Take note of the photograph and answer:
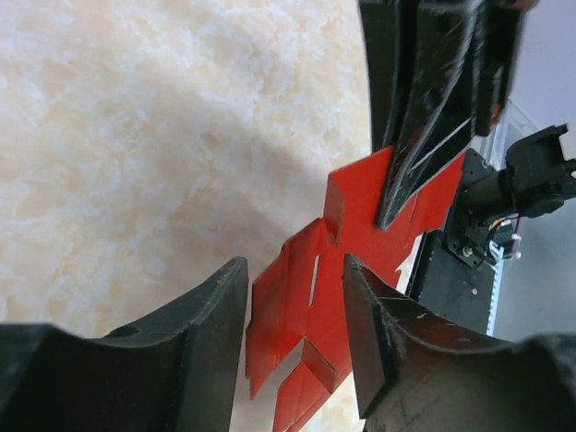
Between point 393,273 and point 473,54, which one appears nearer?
point 473,54

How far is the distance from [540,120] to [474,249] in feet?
1.328

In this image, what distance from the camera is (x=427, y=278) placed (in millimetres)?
439

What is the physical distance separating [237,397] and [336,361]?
0.340ft

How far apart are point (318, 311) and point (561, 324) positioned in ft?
1.772

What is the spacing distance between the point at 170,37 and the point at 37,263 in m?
0.255

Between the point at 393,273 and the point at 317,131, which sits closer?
the point at 393,273

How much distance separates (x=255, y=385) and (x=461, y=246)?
0.395m

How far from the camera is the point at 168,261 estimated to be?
11.97 inches

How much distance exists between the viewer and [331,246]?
0.180m

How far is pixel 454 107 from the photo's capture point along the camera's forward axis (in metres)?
0.196

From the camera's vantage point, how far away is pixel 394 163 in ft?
0.627

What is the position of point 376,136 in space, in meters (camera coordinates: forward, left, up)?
(0.195, -0.048, 0.043)

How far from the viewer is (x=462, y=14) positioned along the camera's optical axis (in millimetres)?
139

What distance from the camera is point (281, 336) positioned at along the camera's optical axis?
6.82 inches

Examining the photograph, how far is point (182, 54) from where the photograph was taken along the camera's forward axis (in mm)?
375

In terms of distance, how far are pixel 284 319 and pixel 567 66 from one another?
0.721 metres

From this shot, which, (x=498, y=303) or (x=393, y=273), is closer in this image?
(x=393, y=273)

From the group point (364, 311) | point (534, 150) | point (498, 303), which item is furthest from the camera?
point (498, 303)

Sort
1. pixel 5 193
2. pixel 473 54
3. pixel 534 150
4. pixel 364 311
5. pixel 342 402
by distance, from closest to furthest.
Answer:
pixel 364 311 → pixel 473 54 → pixel 5 193 → pixel 342 402 → pixel 534 150

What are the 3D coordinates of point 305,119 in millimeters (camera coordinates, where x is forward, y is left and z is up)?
(429, -20, 114)

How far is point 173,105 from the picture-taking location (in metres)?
0.352

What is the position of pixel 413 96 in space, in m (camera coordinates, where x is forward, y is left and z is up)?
(0.175, -0.061, 0.058)
